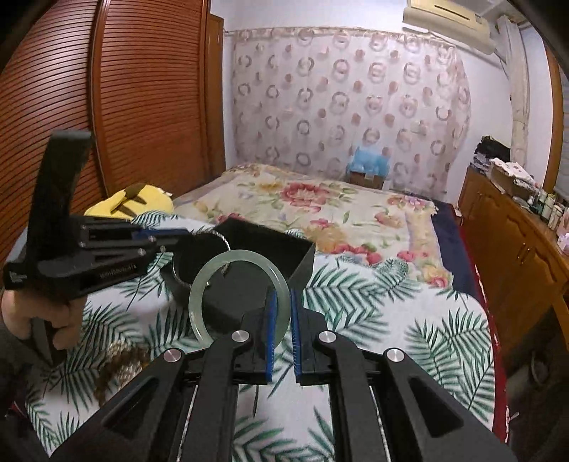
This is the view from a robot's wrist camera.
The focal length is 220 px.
What depth would a depth sensor at the camera report for point (294, 213)?
=> 100.1 cm.
Which lies at the greater depth: point (441, 249) or point (397, 125)?
=> Point (397, 125).
Tell me the distance between the camera and point (165, 261).
=> 30.2 cm.
From the camera, how far is point (368, 274)?
=> 27.6 cm.
Estimate the true distance between point (441, 249) and point (397, 125).
=> 133.0 cm.
Determine the distance from point (368, 274) to point (328, 416).
=> 18.8 cm.
Estimate the camera's range to point (212, 142).
=> 131.0 cm.
Are the camera and point (328, 416) separated by more than 5.9 cm? Answer yes or no.
=> Yes.
